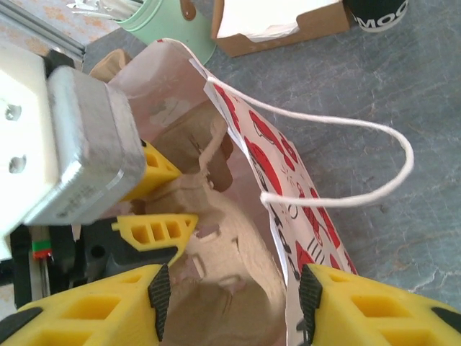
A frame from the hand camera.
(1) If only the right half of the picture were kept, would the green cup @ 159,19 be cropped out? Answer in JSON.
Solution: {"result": "yes"}
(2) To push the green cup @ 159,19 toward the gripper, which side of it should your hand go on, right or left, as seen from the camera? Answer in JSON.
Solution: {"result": "left"}
